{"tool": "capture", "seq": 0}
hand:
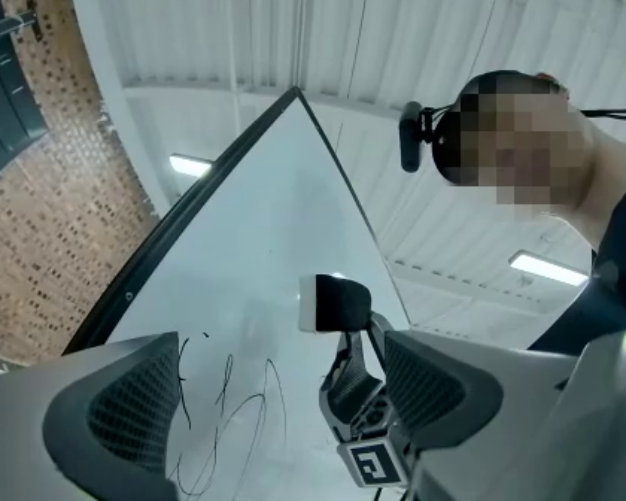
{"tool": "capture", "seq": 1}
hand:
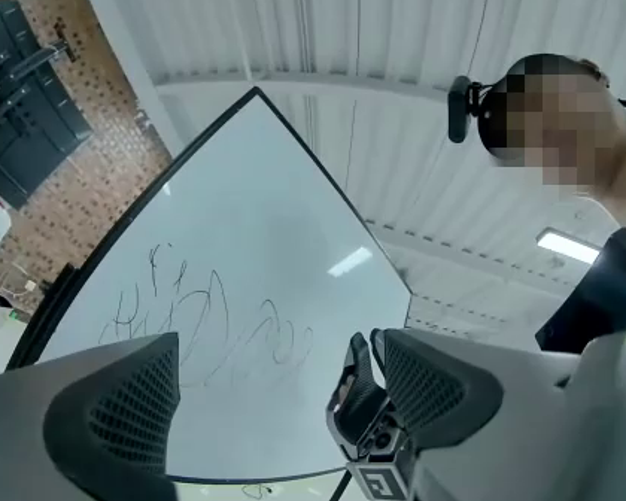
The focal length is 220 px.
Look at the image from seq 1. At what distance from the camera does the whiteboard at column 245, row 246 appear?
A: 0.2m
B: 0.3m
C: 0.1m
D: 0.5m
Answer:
D
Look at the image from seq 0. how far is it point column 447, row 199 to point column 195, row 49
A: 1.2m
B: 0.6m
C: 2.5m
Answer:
C
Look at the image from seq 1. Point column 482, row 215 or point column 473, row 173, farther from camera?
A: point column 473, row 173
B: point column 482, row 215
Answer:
B
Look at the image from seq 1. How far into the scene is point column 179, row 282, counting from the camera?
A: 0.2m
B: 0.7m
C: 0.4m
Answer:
C
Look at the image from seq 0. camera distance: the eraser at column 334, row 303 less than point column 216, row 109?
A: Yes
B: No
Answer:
A
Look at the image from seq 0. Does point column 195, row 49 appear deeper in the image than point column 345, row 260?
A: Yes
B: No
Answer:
A
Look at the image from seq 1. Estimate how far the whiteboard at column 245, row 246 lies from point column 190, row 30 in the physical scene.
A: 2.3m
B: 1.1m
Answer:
A
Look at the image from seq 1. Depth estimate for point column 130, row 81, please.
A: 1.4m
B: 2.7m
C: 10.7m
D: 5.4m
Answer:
A
